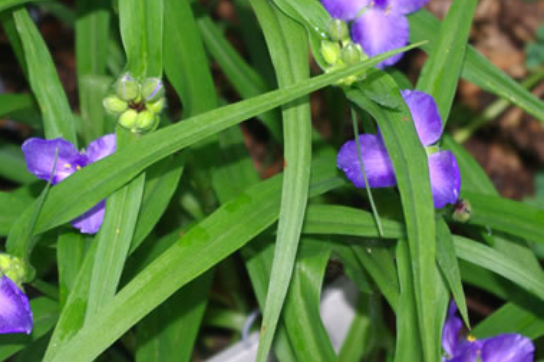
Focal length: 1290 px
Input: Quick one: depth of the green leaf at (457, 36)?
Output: ~57.8 cm
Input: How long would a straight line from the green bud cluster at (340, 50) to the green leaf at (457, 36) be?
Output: ~7.8 cm
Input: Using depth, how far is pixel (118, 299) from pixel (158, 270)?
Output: ~2.1 cm
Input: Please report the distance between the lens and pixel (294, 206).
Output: ~51.8 cm
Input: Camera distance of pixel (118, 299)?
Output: ~51.0 cm
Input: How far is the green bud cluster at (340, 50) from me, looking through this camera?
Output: ~52.7 cm
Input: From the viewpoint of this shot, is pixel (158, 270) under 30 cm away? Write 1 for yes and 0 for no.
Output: 0
